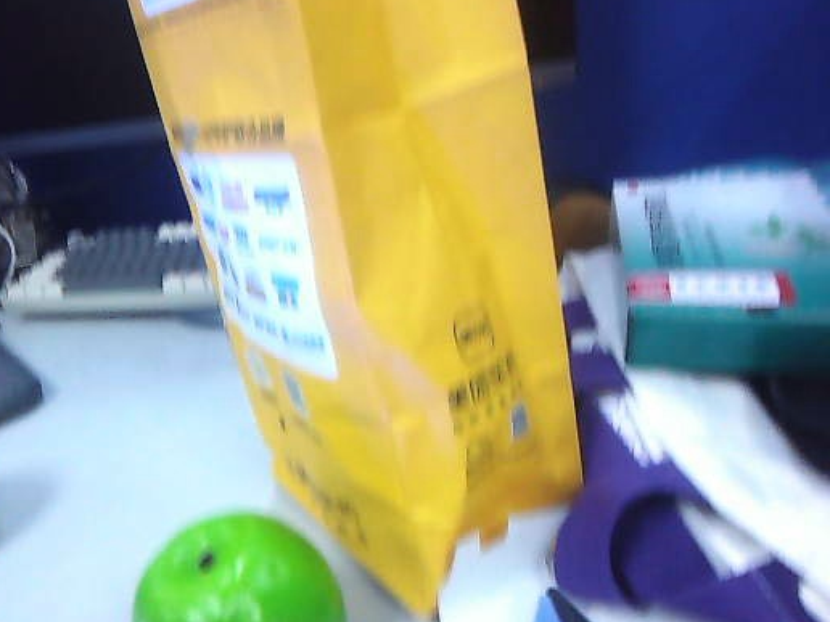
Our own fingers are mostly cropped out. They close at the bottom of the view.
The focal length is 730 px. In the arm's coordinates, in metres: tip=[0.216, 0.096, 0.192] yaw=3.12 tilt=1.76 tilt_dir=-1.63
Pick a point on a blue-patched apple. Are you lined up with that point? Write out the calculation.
Blue-patched apple: pixel (238, 611)
Going straight down, the gripper lands: below the picture
Error right in the picture ~ -0.043 m
Error up in the picture ~ 0.128 m
Picture right, in the arm's axes = (cos(yaw), sin(yaw)) = (cos(3.12), sin(3.12)) = (-1.000, 0.022)
Picture up, in the arm's axes = (-sin(yaw), cos(yaw)) = (-0.022, -1.000)
Move = error right * picture right + error up * picture up = -0.043 * (-1.000, 0.022) + 0.128 * (-0.022, -1.000) = (0.040, -0.129) m
New position = tip + move = (0.216, 0.096) + (0.040, -0.129) = (0.256, -0.033) m
Length of the move = sqrt(0.040**2 + (-0.129)**2) = 0.135 m
Lined up (within 0.02 m)? 0.135 >= 0.02, so no
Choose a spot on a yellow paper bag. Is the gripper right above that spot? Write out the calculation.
Yellow paper bag: pixel (364, 241)
Going straight down, the gripper lands: below the picture
Error right in the picture ~ 0.021 m
Error up in the picture ~ 0.172 m
Picture right, in the arm's axes = (cos(yaw), sin(yaw)) = (cos(3.12), sin(3.12)) = (-1.000, 0.022)
Picture up, in the arm's axes = (-sin(yaw), cos(yaw)) = (-0.022, -1.000)
Move = error right * picture right + error up * picture up = 0.021 * (-1.000, 0.022) + 0.172 * (-0.022, -1.000) = (-0.025, -0.172) m
New position = tip + move = (0.216, 0.096) + (-0.025, -0.172) = (0.191, -0.076) m
Length of the move = sqrt((-0.025)**2 + (-0.172)**2) = 0.174 m
Lined up (within 0.02 m)? 0.174 >= 0.02, so no
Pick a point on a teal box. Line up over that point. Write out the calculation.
Teal box: pixel (726, 264)
Going straight down, the gripper lands: below the picture
Error right in the picture ~ 0.193 m
Error up in the picture ~ 0.272 m
Picture right, in the arm's axes = (cos(yaw), sin(yaw)) = (cos(3.12), sin(3.12)) = (-1.000, 0.022)
Picture up, in the arm's axes = (-sin(yaw), cos(yaw)) = (-0.022, -1.000)
Move = error right * picture right + error up * picture up = 0.193 * (-1.000, 0.022) + 0.272 * (-0.022, -1.000) = (-0.199, -0.268) m
New position = tip + move = (0.216, 0.096) + (-0.199, -0.268) = (0.017, -0.172) m
Length of the move = sqrt((-0.199)**2 + (-0.268)**2) = 0.334 m
Lined up before the move (within 0.02 m)? 0.334 >= 0.02, so no
